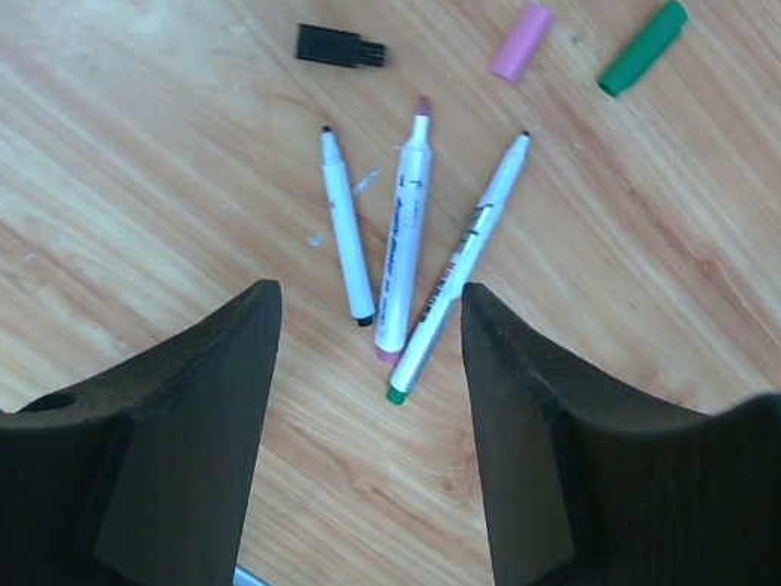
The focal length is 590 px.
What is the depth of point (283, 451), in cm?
26.9
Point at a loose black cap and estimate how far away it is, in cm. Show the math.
Pixel: (340, 47)
Edge pixels: (297, 41), (386, 56)
Apparent span = sqrt((386 - 297)^2 + (56 - 41)^2) = 90 px
Actual span ≈ 3.4 cm
Depth = focal length * actual span / apparent span = 590 * 3.4 / 90 = 22.3 cm
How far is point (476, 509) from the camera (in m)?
0.289
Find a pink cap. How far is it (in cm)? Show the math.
Pixel: (521, 42)
Edge pixels: (501, 76), (543, 7)
Apparent span = sqrt((543 - 501)^2 + (76 - 7)^2) = 81 px
Actual span ≈ 3.1 cm
Depth = focal length * actual span / apparent span = 590 * 3.1 / 81 = 22.6 cm
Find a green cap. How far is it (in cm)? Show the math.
Pixel: (640, 47)
Edge pixels: (605, 92), (682, 7)
Apparent span = sqrt((682 - 605)^2 + (92 - 7)^2) = 115 px
Actual span ≈ 4.3 cm
Depth = focal length * actual span / apparent span = 590 * 4.3 / 115 = 22.1 cm
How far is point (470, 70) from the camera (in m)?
0.236
